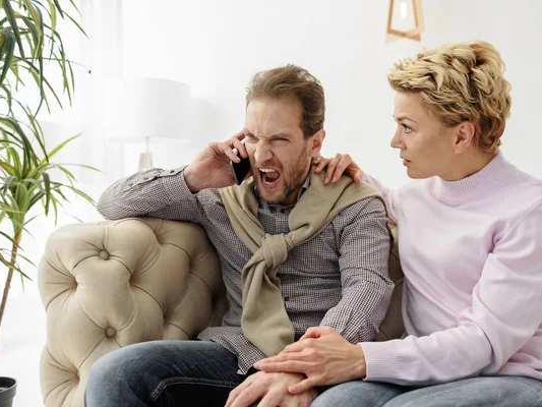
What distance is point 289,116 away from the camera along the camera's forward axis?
160cm

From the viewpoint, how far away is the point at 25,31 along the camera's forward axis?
1773mm

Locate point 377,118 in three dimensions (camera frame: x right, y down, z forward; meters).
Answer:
(0.50, -0.40, 2.78)

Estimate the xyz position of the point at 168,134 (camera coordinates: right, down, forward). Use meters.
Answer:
(-0.57, -0.38, 3.27)

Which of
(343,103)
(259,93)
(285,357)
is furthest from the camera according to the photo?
(343,103)

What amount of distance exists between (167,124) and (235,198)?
173cm

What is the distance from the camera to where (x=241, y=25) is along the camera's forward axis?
3353mm

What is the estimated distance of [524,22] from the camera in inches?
89.1

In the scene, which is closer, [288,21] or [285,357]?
[285,357]

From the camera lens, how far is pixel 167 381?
1.34m

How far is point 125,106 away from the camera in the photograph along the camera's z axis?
3.23 m

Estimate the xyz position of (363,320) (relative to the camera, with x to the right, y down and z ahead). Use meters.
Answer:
(0.21, 0.27, 1.36)

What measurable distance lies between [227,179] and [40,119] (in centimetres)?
209

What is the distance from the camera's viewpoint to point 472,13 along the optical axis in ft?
7.93

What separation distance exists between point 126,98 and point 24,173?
1.54 metres

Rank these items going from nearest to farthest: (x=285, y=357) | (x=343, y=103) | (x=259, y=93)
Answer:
(x=285, y=357)
(x=259, y=93)
(x=343, y=103)

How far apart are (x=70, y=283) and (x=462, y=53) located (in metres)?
1.12

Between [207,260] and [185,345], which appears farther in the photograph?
[207,260]

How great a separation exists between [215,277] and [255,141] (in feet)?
1.35

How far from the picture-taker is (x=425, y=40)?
2.57 metres

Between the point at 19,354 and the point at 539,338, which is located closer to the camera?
the point at 539,338

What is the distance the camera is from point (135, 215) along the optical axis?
165cm

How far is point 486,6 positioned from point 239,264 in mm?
1545
